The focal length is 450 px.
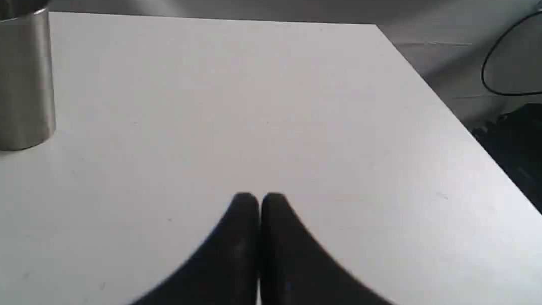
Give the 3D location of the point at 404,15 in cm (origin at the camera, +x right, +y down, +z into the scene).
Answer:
(44.0, -45.4, 148.8)

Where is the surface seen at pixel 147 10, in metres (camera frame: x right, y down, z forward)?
(-0.350, -0.404, 1.251)

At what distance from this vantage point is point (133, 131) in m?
0.426

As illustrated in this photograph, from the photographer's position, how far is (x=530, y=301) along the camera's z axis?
340 millimetres

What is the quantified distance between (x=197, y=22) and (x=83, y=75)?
225 mm

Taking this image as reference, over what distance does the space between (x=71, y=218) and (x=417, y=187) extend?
299 mm

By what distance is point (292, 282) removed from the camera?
0.075 m

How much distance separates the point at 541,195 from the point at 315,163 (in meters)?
1.156

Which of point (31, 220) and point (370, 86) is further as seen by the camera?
point (370, 86)

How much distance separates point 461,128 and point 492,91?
4.378 ft

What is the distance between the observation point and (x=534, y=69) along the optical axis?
1498 millimetres

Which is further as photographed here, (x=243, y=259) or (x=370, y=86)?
(x=370, y=86)

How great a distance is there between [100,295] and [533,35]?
5.337ft

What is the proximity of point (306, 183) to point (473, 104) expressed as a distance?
5.033 ft

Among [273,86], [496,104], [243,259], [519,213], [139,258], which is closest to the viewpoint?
[243,259]

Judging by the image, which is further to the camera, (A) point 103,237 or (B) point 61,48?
(B) point 61,48

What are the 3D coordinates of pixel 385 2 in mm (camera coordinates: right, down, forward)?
(370, -483, 1448)

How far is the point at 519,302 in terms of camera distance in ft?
1.111

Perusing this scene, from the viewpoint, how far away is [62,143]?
39.5 cm

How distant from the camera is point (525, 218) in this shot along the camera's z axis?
414mm

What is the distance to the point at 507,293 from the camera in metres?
0.343

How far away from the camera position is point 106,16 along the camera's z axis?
0.632m

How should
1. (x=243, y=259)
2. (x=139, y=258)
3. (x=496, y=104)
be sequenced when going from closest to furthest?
1. (x=243, y=259)
2. (x=139, y=258)
3. (x=496, y=104)
